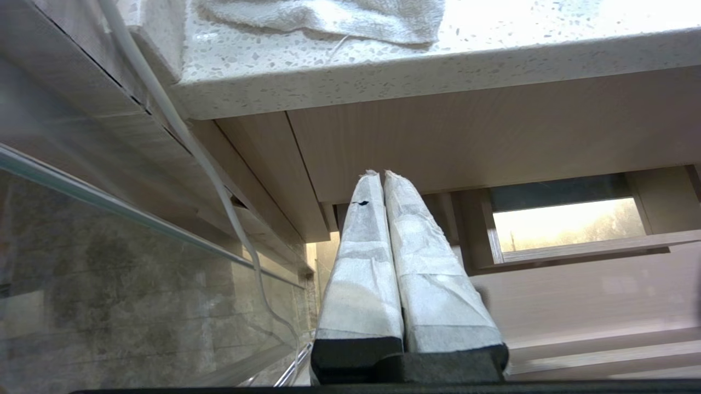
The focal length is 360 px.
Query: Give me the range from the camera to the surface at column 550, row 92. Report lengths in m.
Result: 0.270 m
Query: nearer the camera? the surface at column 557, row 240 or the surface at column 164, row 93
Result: The surface at column 164, row 93
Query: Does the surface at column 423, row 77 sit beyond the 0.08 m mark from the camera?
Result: Yes
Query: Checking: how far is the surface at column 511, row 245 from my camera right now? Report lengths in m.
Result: 0.660 m
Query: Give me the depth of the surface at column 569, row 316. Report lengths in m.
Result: 0.624 m
